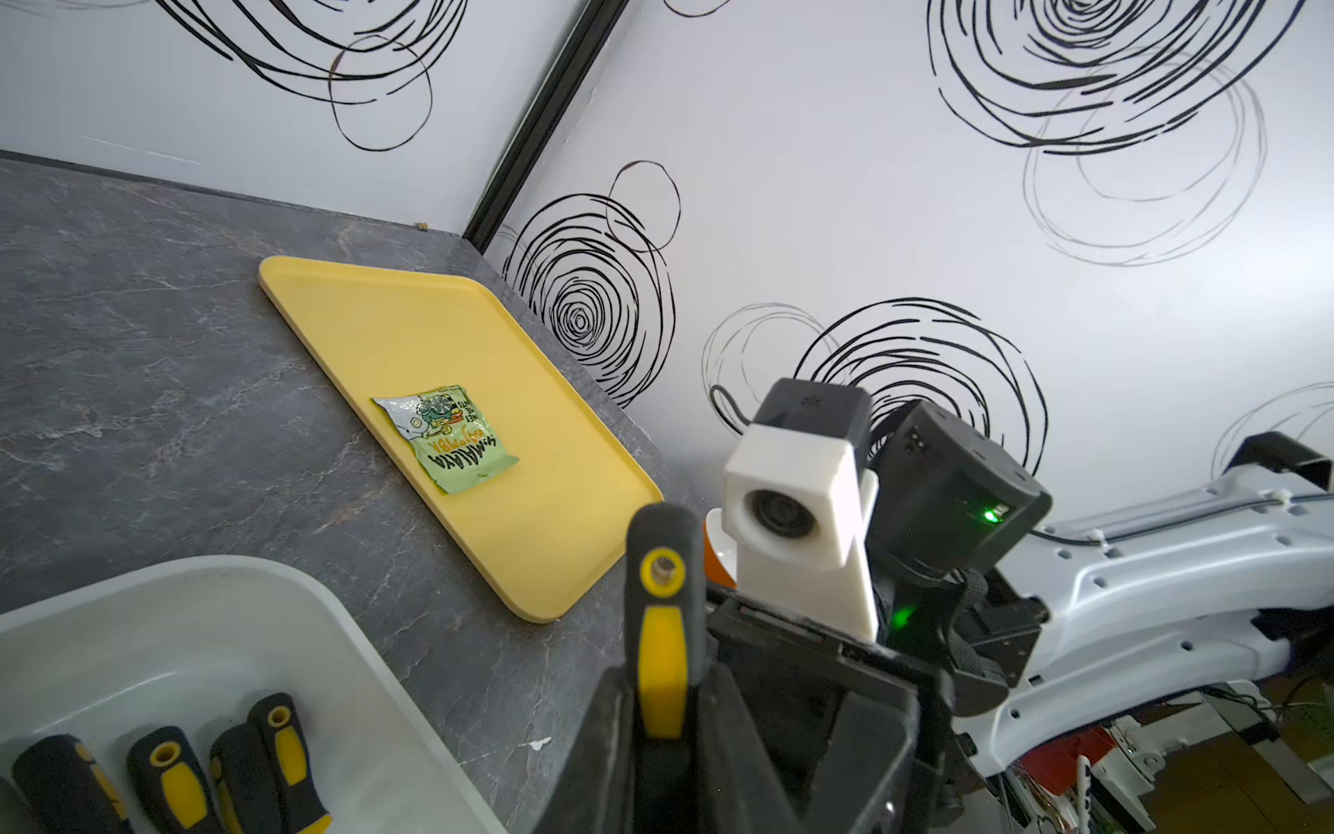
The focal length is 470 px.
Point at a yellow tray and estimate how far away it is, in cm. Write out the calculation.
Pixel: (400, 334)
Opposite edges: (349, 265), (603, 572)
Size in pixels = √((603 − 349)² + (572 − 265)²) = 398 px
True size ≈ 37.9 cm
Depth = focal length × true size / size in pixels = 470 × 37.9 / 398 = 44.8 cm
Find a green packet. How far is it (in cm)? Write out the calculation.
Pixel: (460, 453)
Opposite edges: (415, 454), (476, 407)
Size in pixels = √((476 − 415)² + (454 − 407)²) = 77 px
True size ≈ 7.0 cm
Depth = focal length × true size / size in pixels = 470 × 7.0 / 77 = 42.7 cm
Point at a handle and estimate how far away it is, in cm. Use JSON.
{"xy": [275, 719], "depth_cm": 21.4}
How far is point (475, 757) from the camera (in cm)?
27.0
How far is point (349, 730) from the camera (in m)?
0.23
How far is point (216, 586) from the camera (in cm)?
20.7
